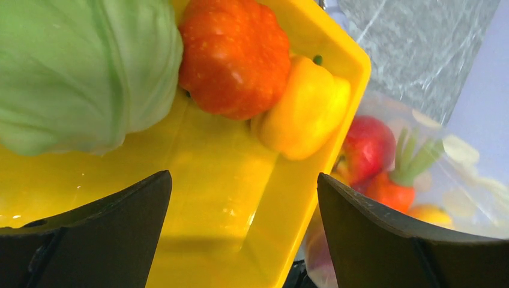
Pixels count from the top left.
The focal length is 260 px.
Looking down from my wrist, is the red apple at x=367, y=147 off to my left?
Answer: No
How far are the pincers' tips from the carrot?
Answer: 17.9cm
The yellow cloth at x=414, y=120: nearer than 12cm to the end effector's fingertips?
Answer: Can't see any yellow cloth
